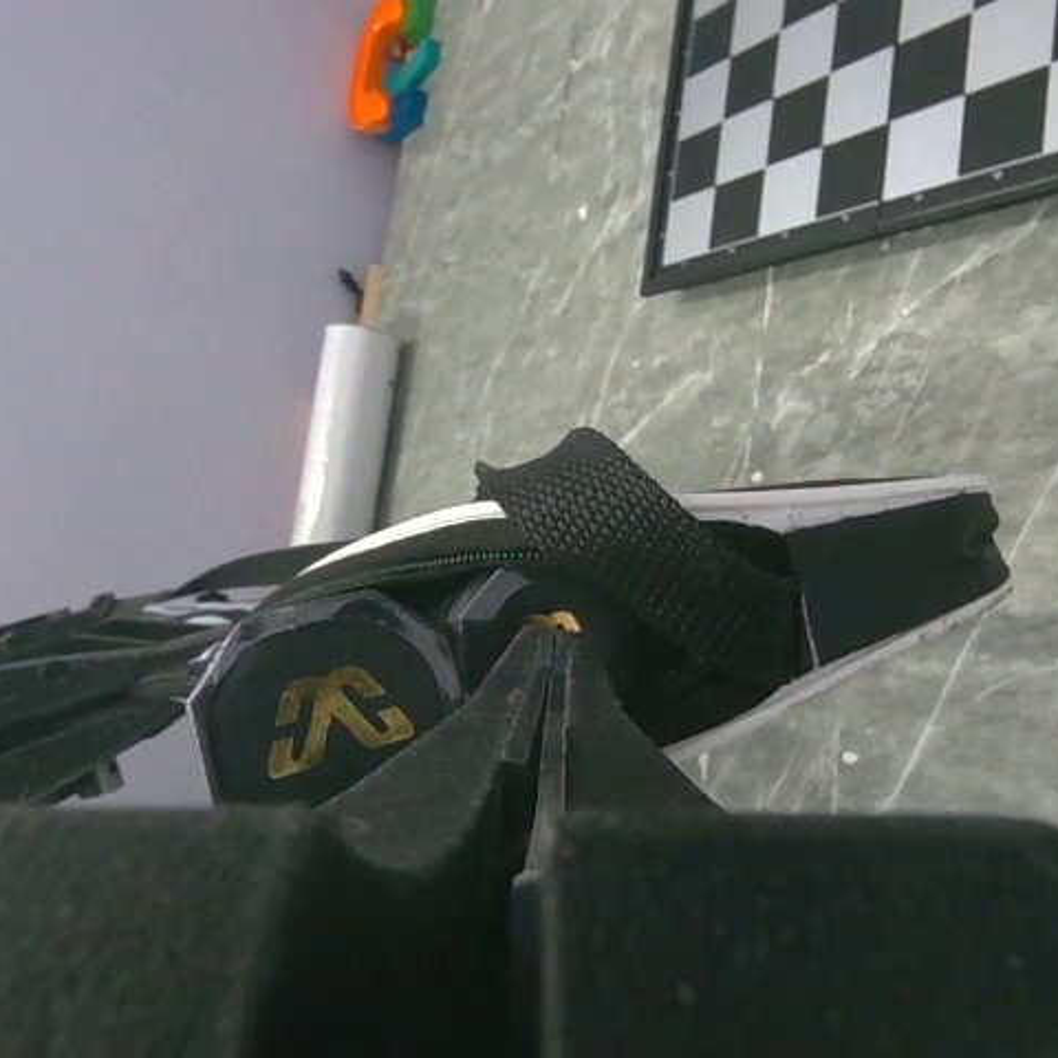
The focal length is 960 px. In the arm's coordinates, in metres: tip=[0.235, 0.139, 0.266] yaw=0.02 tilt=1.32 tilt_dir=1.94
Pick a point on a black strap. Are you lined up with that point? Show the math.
Black strap: at (591, 508)
Spot straight below the gripper: (681, 658)
Offset right in the image ≈ 0.003 m
Offset up in the image ≈ 0.022 m
Image right, in the arm's axes = (cos(yaw), sin(yaw)) = (cos(0.02), sin(0.02)) = (1.000, 0.020)
Image up, in the arm's axes = (-sin(yaw), cos(yaw)) = (-0.020, 1.000)
Move = offset right * image right + offset up * image up = 0.003 * (1.000, 0.020) + 0.022 * (-0.020, 1.000) = (0.003, 0.022) m
Goal = tip + move = (0.235, 0.139) + (0.003, 0.022) = (0.238, 0.161) m
Distance to move = sqrt(0.003^2 + 0.022^2) = 0.022 m
Lined up (within 0.02 m)? 0.022 >= 0.02, so no
